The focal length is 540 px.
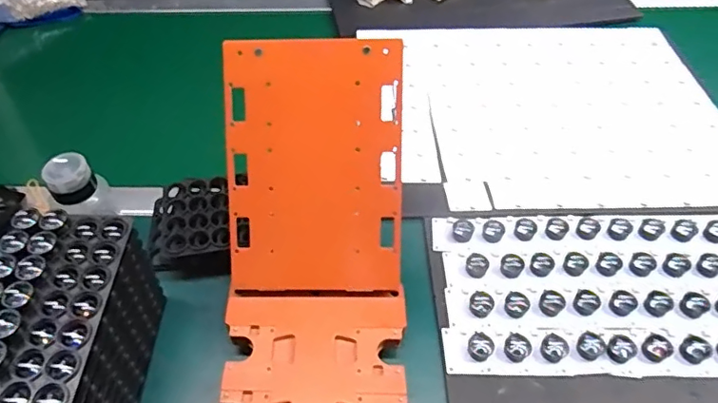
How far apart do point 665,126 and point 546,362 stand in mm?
395

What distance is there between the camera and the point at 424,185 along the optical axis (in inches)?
25.60

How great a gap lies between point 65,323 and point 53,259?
56mm

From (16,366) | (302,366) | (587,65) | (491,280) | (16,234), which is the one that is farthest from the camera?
(587,65)

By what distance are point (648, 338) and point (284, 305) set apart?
0.340m

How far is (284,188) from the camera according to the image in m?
0.494

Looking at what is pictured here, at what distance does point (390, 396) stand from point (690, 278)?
1.110 ft

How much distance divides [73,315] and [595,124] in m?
0.659

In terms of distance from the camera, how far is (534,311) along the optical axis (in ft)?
1.814

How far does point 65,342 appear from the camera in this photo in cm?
37.9

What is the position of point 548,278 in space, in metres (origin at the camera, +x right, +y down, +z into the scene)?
(0.191, 0.077, 0.578)

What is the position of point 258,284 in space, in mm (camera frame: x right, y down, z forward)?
(-98, 79, 514)

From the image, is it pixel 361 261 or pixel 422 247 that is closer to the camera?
pixel 361 261

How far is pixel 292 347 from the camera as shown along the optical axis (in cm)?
49.5

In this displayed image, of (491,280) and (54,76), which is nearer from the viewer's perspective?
(491,280)

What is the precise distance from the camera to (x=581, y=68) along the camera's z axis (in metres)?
0.799

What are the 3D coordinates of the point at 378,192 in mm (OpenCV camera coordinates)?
(17, -9, 499)

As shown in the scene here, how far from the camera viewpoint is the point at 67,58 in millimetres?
870

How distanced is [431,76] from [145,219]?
439 mm

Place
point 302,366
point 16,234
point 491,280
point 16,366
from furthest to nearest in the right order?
point 491,280 > point 302,366 > point 16,234 > point 16,366

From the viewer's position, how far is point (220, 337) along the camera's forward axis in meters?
0.545

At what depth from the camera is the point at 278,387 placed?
473mm

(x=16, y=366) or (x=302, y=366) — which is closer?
(x=16, y=366)
